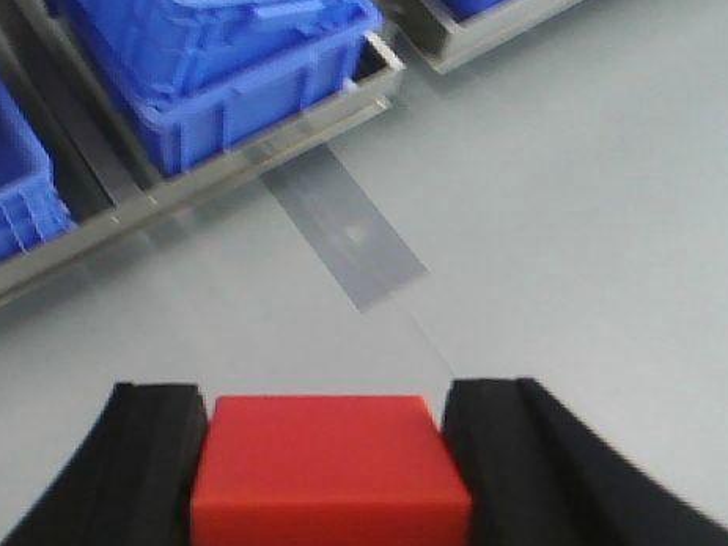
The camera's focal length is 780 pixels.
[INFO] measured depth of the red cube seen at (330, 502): 10 centimeters
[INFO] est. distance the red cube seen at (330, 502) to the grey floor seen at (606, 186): 133 centimeters
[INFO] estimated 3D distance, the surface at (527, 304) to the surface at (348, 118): 40 centimeters
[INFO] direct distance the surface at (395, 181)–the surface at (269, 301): 32 centimeters
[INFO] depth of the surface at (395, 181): 134 centimeters
